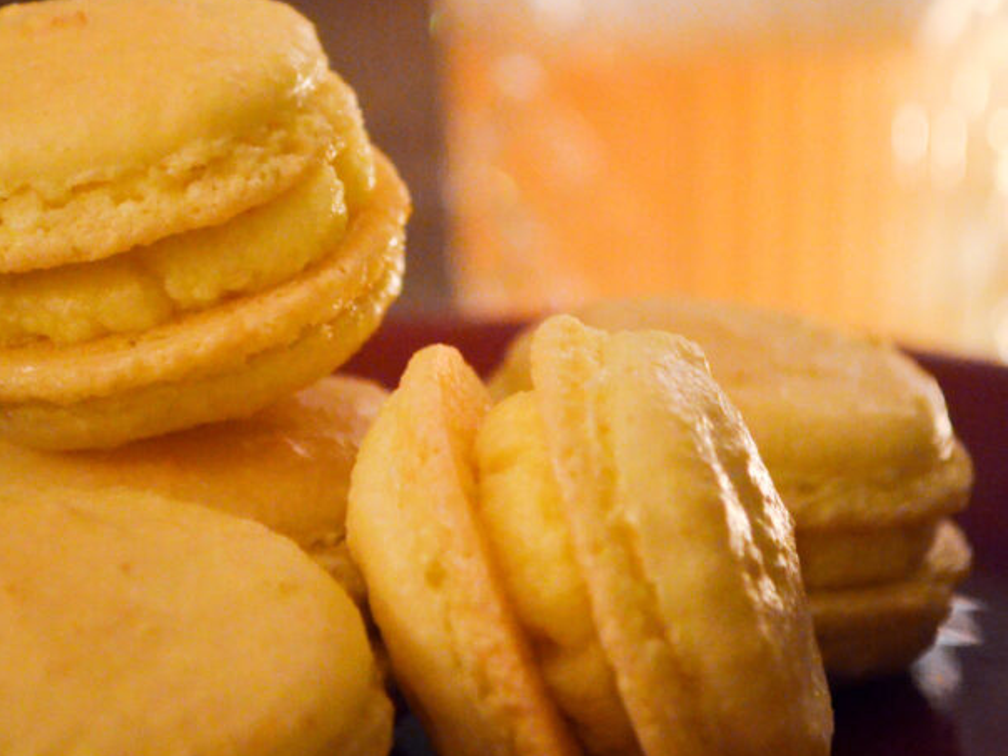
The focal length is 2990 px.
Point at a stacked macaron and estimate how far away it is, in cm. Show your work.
Location: (835, 464)
Endpoints: (698, 301), (947, 611)
Size in pixels = sqrt((947 - 698)^2 + (611 - 301)^2) = 398 px
Actual size: about 3.6 cm
Depth = focal length * actual size / size in pixels = 2990 * 3.6 / 398 = 27.0 cm
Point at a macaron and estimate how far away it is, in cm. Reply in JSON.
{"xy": [589, 598], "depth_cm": 23.0}
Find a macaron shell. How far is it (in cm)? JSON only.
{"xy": [685, 578], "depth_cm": 22.6}
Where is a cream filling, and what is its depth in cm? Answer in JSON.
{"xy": [556, 596], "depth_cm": 23.2}
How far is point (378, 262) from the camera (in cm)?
27.7
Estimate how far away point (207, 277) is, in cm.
26.4
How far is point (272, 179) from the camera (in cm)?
26.4
